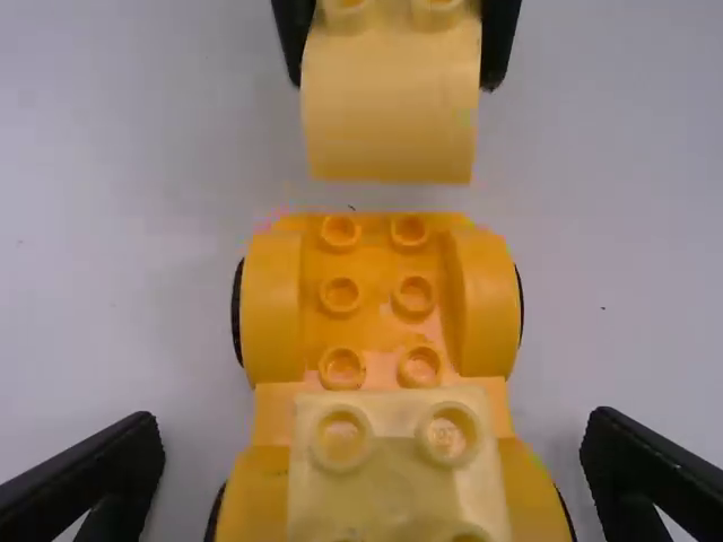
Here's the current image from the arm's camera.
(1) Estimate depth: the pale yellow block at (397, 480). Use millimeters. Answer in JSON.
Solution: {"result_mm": 64}
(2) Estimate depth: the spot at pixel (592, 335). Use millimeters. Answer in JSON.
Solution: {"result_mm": 116}
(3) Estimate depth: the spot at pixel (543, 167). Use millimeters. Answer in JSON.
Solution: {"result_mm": 143}
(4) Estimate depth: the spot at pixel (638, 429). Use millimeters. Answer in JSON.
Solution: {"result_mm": 79}
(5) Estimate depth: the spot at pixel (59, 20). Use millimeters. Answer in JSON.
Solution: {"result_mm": 170}
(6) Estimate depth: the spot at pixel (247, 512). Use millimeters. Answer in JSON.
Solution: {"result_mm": 68}
